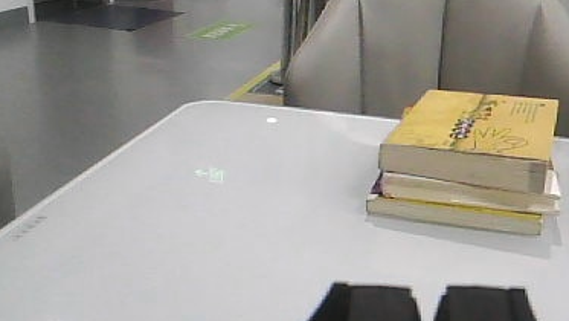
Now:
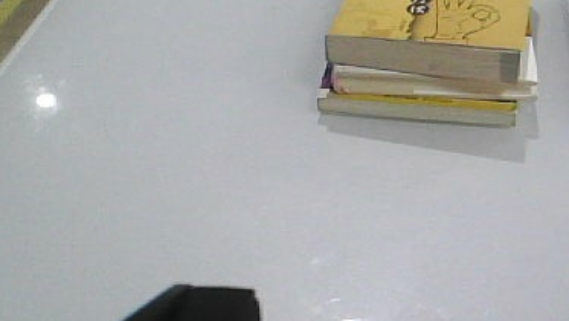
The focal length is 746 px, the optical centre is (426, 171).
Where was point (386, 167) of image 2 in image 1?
[425, 252]
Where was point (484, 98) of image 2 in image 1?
[513, 210]
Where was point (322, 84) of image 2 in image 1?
[372, 191]
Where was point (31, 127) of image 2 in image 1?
[115, 203]
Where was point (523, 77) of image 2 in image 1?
[548, 191]
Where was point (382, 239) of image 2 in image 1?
[421, 295]
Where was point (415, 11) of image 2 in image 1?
[456, 137]
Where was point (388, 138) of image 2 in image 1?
[427, 234]
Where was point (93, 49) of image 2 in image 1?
[174, 163]
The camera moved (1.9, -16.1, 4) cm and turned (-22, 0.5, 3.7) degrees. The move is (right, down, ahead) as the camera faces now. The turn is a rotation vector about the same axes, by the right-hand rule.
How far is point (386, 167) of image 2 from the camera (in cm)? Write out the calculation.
Match in image 1: (425, 252)
Lens distortion: small
Corrected for the turn = (425, 252) rotated by (22, -0.5, -3.7) degrees = (414, -40)
Shift in y = -40 - 167 = -207 px
Pixels from centre = -40 - 171 = -211 px
Depth = (focal length * move down - pixels from centre * move ahead) / shift = (746 * (-16.1) - (-211) * 4) / (-207) = (-12010.6 - (-844)) / (-207) = -11166.6 / (-207) = 53.9 cm
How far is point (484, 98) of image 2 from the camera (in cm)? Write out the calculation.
Match in image 1: (513, 210)
Lens distortion: small
Corrected for the turn = (513, 210) rotated by (22, -0.5, -3.7) degrees = (504, -92)
Shift in y = -92 - 98 = -190 px
Pixels from centre = -92 - 171 = -263 px
Depth = (focal length * move down - pixels from centre * move ahead) / shift = (746 * (-16.1) - (-263) * 4) / (-190) = (-12010.6 - (-1052)) / (-190) = -10958.6 / (-190) = 57.7 cm
